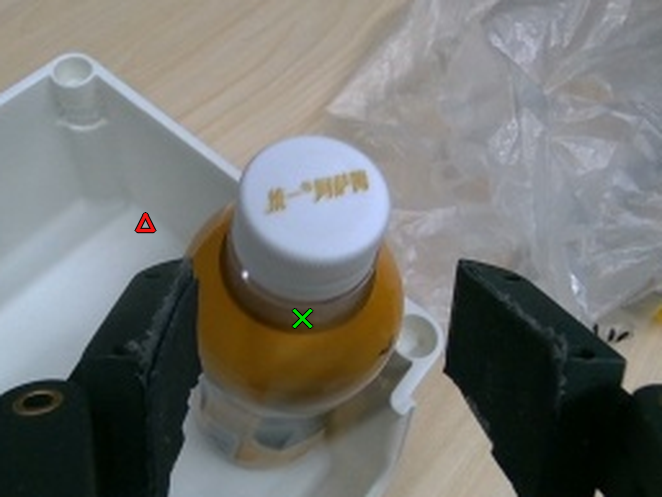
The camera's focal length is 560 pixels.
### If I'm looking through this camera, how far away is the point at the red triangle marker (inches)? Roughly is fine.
about 11 in

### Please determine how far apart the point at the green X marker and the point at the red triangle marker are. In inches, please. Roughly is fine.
about 7 in

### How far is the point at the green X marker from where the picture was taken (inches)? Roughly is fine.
about 5 in

